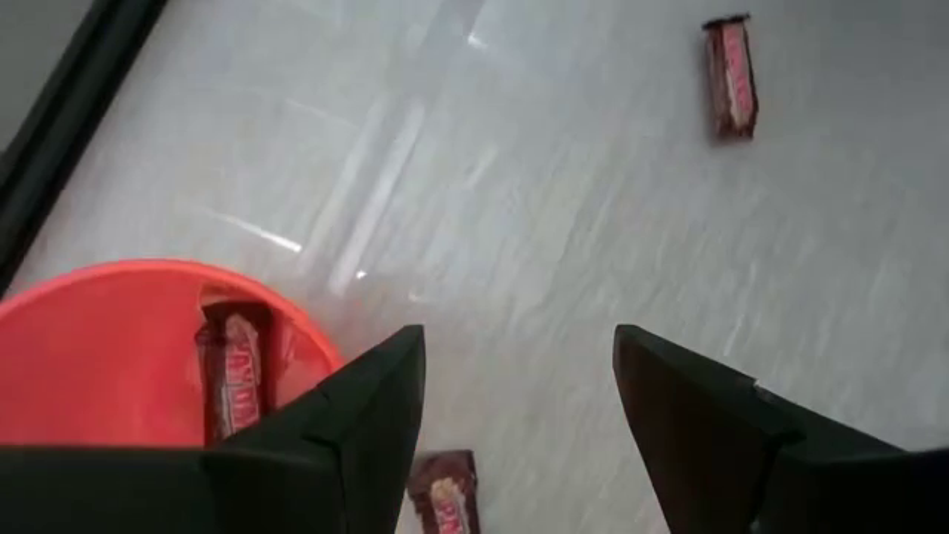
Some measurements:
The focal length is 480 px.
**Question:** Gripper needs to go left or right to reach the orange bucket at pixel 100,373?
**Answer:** left

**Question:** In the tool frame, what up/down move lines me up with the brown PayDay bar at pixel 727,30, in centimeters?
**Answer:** up: 10 cm

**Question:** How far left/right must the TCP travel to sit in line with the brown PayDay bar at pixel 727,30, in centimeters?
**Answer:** right: 16 cm

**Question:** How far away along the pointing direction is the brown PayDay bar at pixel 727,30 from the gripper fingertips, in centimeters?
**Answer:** around 27 cm

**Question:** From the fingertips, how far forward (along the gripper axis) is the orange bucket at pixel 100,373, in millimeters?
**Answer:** around 99 mm

